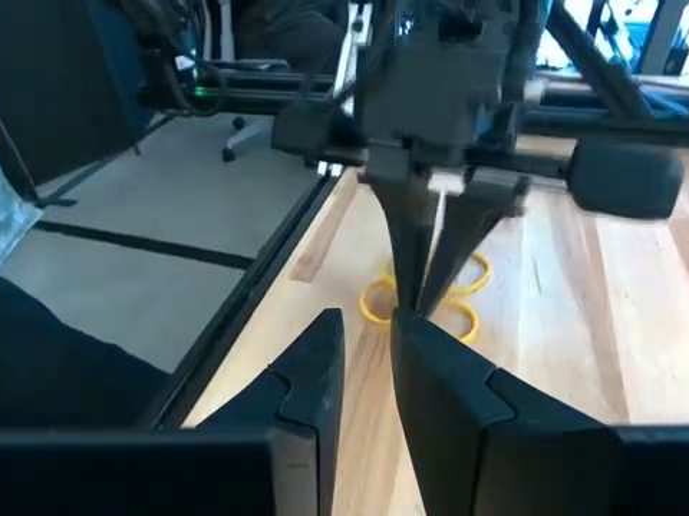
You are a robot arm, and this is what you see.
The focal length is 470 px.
Depth to the surface at (375, 338), please. In m, please. Tell me briefly.
Close to 0.24 m.
Please determine how far apart the surface at (145, 119) and the surface at (375, 338) are. In m, please. Tell me briefly.
roughly 2.65 m
What's the z-distance of the surface at (386, 327) from the camera in m? Tell me briefly.
Maybe 0.25 m.
Tell me which of the surface at (46, 32) and the surface at (145, 119) sits nearer to the lens. Answer in a sentence.
The surface at (46, 32) is nearer.
From the camera's point of view, is the surface at (124, 247) or the surface at (385, 341) farther away? Tell me briefly.
Farther: the surface at (124, 247)
